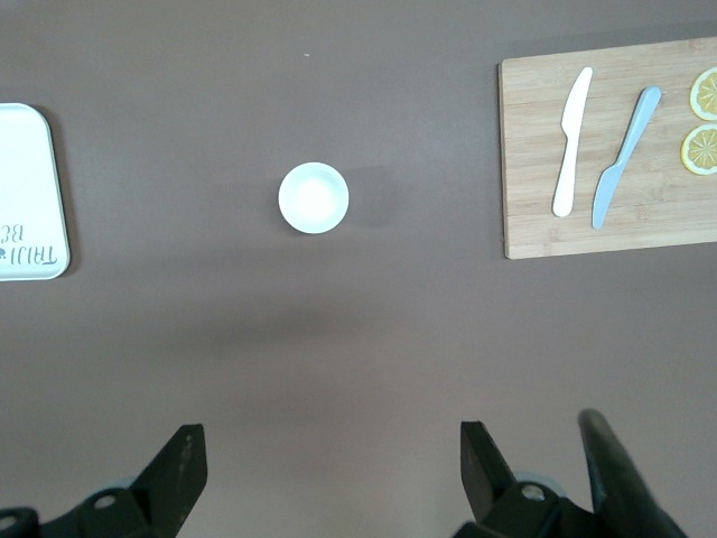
### does the spot at pixel <603, 311> sit further than 1000mm away from the lens
Yes or no?
no

### does the spot at pixel <308, 348> sit further than 240mm away from the lens
Yes or no?
yes

### does the spot at pixel <667, 61> sit further than 400mm away from the lens
Yes or no?
yes

### does the spot at pixel <453, 65> sit further than 990mm away from the lens
Yes or no?
no

